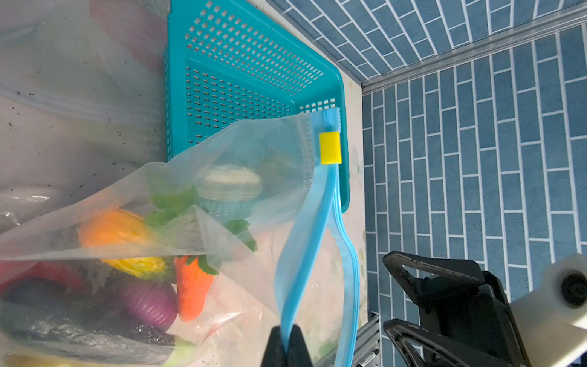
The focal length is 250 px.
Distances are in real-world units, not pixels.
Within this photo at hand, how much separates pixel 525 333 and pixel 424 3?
0.620 m

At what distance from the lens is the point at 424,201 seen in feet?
2.571

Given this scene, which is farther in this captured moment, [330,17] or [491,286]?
[330,17]

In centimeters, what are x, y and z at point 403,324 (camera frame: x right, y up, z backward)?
(7.7, -9.3, -18.0)

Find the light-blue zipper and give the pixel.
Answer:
[308, 241]

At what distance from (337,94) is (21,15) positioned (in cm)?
44.0

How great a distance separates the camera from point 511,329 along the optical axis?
18.3cm

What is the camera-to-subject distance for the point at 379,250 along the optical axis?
0.856m

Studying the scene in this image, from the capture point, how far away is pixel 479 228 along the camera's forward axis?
0.694 metres

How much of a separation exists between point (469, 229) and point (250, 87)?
0.672 meters

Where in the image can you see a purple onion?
[150, 303]

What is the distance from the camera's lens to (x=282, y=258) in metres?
0.092

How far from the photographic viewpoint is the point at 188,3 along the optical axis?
28.6 centimetres

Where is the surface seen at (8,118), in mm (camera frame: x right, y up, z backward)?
(-263, 57, -224)

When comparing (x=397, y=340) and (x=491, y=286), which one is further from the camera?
(x=491, y=286)

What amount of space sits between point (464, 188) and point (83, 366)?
0.843 m

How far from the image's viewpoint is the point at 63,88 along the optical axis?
255mm

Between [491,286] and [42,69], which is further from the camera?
[42,69]

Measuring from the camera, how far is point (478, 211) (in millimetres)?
698
